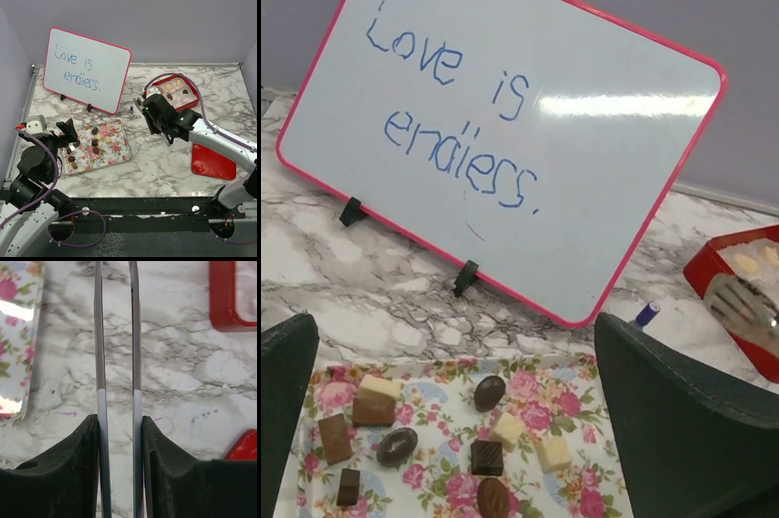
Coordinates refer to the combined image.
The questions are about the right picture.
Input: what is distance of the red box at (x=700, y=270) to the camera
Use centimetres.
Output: It's 63.0 cm away.
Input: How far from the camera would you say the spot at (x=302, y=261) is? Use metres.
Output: About 0.478 m from the camera.
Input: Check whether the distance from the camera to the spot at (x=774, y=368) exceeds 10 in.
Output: yes
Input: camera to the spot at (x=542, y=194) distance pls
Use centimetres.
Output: It's roughly 49.6 cm from the lens.
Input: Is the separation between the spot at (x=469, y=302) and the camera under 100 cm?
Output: yes
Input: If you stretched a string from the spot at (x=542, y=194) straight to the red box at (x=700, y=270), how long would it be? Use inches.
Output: Close to 10.3 in.
